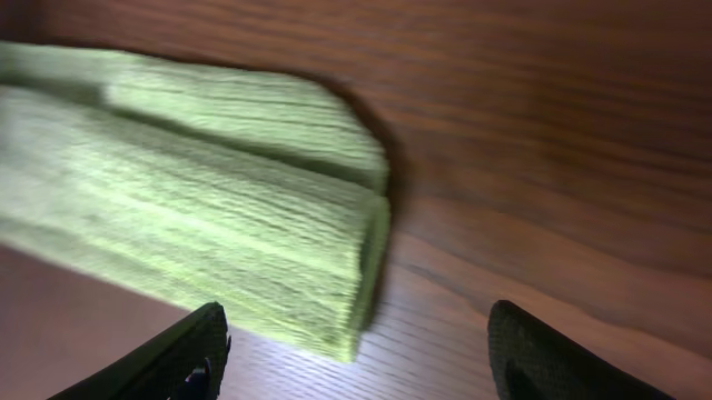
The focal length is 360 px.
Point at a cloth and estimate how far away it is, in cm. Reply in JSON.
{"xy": [194, 173], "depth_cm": 16.9}
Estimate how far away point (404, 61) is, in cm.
15.2
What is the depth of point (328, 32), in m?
0.161
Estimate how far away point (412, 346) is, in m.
0.165
